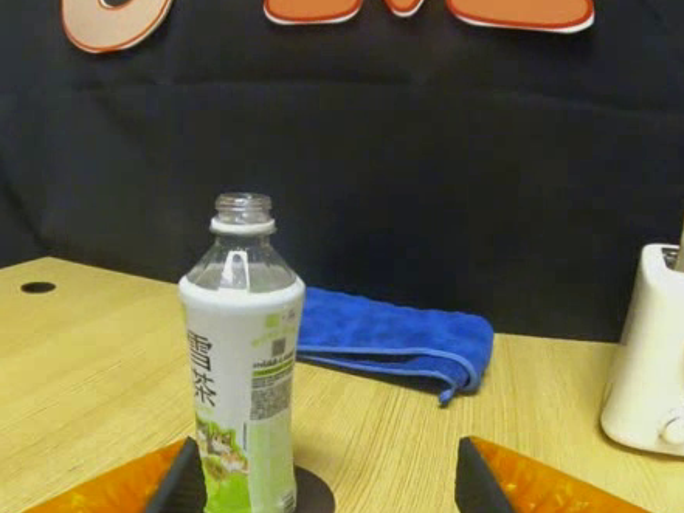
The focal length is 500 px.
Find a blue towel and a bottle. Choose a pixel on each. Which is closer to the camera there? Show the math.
Blue towel: pixel (363, 335), depth ≈ 50.1 cm
Bottle: pixel (239, 285), depth ≈ 20.1 cm
Compare the depths: 20.1 < 50.1
Closer to the camera: bottle
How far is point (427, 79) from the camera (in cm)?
52.5
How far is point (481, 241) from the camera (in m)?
0.552
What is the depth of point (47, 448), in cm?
30.2
